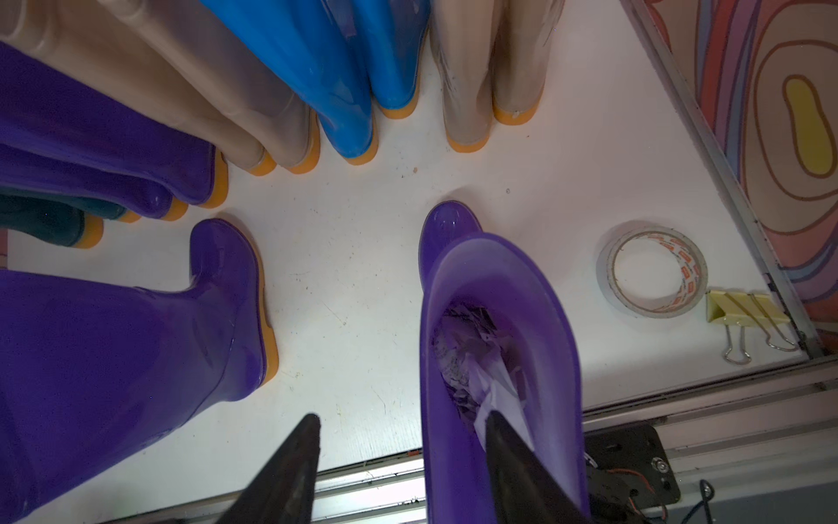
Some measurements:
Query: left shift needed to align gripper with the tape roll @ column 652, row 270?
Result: no
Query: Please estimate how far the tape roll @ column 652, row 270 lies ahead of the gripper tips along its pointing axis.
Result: 231 mm more.
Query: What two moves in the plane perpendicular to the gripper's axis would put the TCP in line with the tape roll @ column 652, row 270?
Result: It's 278 mm right and 68 mm down in the gripper's frame.
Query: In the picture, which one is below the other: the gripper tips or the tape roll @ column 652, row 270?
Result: The gripper tips appear below the tape roll @ column 652, row 270 in the picture.
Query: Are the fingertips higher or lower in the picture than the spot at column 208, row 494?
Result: The fingertips are higher in the picture.
